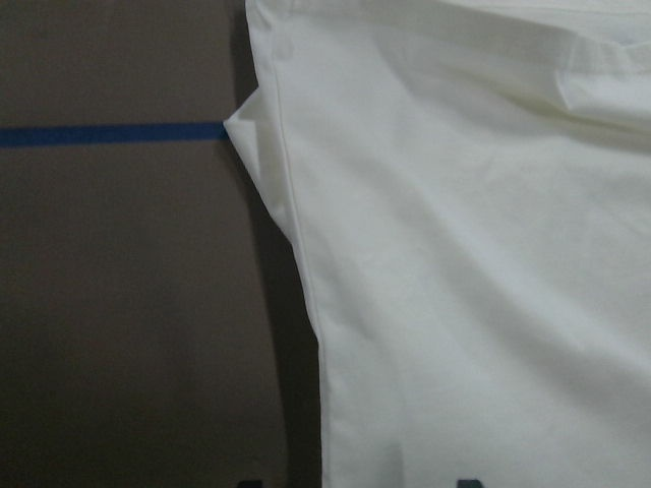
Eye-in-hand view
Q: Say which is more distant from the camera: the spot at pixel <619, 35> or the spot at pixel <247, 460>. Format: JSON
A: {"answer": "spot at pixel <619, 35>"}
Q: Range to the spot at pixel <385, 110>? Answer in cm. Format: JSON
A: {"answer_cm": 25.8}
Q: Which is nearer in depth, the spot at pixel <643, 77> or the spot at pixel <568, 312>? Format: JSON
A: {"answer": "spot at pixel <568, 312>"}
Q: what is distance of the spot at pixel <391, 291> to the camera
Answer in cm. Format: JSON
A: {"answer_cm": 22.5}
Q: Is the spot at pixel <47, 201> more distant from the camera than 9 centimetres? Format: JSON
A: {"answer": true}
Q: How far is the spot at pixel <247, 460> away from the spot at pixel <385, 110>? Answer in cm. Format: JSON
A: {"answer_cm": 18.6}
